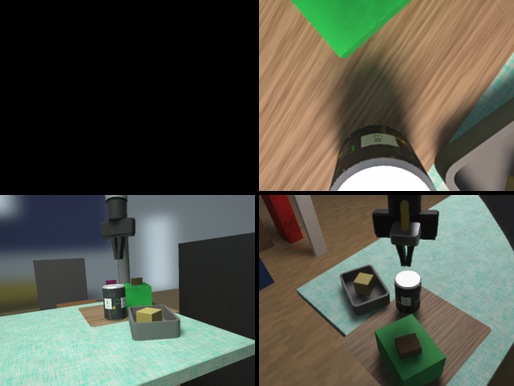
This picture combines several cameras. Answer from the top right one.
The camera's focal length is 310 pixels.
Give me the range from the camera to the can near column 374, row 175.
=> 18.5 centimeters
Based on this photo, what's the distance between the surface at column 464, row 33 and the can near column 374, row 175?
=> 16.8 centimeters
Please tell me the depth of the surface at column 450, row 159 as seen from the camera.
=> 27.0 centimeters
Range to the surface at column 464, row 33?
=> 29.1 centimeters
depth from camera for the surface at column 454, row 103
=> 29.8 centimeters
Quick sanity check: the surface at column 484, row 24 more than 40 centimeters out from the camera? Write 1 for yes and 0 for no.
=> 0
